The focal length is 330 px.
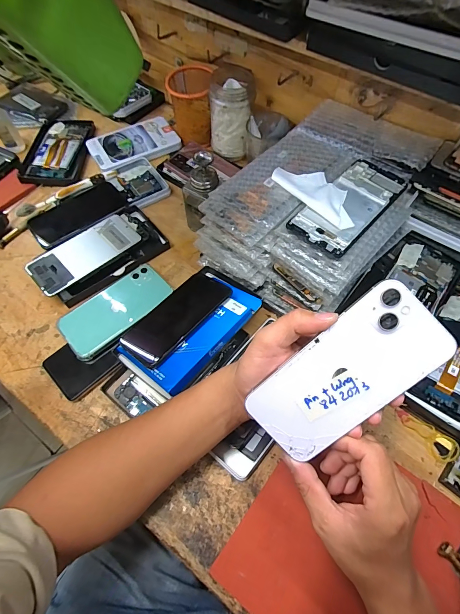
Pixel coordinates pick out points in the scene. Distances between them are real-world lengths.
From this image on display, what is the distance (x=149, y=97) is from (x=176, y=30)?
0.139 meters

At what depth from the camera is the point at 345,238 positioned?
0.355 metres

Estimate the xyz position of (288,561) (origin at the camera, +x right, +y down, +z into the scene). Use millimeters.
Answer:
(57, 250, 309)

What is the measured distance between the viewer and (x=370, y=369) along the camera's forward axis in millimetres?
255

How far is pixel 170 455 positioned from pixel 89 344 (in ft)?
0.620

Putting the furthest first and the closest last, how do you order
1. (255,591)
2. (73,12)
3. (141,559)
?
(141,559) → (255,591) → (73,12)

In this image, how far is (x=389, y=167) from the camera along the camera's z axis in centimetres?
42.1

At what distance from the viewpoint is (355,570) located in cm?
24.7

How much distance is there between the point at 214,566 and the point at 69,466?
0.171 meters

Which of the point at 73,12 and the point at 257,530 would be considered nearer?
the point at 73,12

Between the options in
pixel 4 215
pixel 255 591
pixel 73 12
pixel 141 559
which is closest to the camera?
pixel 73 12

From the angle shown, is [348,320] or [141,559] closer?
[348,320]

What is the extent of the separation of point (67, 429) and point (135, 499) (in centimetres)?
13.7

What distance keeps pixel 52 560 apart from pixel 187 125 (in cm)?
63.8

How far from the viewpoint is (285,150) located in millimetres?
434

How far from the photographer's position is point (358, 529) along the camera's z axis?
243 millimetres

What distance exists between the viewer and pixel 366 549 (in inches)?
9.41

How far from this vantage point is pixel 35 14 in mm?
188

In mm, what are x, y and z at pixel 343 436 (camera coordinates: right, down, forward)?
(94, 108, 267)

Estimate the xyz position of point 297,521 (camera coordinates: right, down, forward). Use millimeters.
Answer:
(70, 220, 325)

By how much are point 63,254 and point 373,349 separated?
427 mm

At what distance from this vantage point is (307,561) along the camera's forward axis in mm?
307

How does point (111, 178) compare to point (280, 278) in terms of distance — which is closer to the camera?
point (280, 278)
